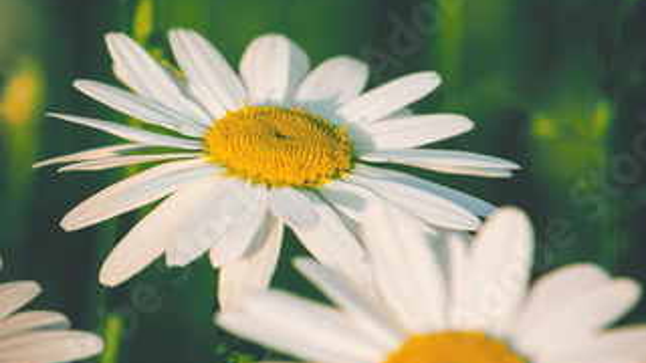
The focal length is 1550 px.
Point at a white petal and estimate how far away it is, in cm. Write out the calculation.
Pixel: (301, 329)
Opposite edges: (225, 311), (382, 355)
Span in pixels = sqrt((382 - 225)**2 + (355 - 311)**2) = 163 px
Physical span ~ 1.6 cm
Distance from the camera = focal length * physical span / span in pixels = 1550 * 1.6 / 163 = 15.2 cm
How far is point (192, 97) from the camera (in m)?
0.19
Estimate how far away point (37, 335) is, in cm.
16.6
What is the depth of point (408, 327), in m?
0.16
